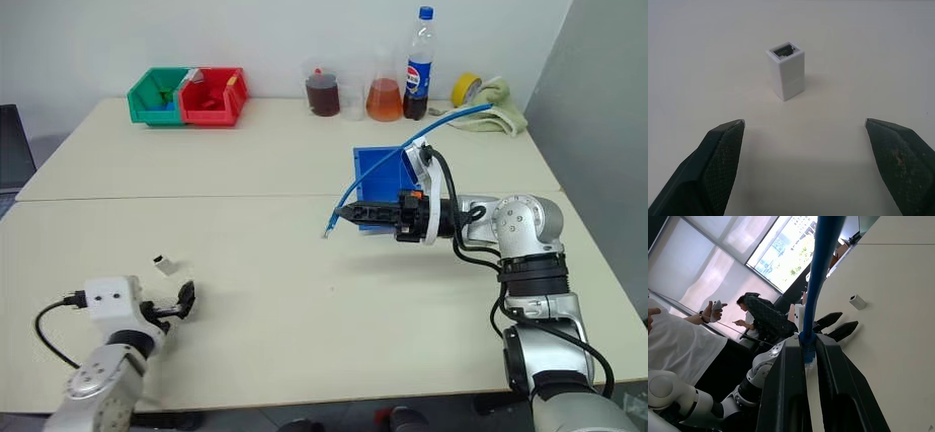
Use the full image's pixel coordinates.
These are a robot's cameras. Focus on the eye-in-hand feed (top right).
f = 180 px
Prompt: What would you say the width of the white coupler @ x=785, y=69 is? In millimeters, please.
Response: 23 mm wide.

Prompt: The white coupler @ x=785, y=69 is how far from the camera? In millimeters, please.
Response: Somewhere near 109 mm.

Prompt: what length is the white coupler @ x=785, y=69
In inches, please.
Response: I'd guess 1.5 in.

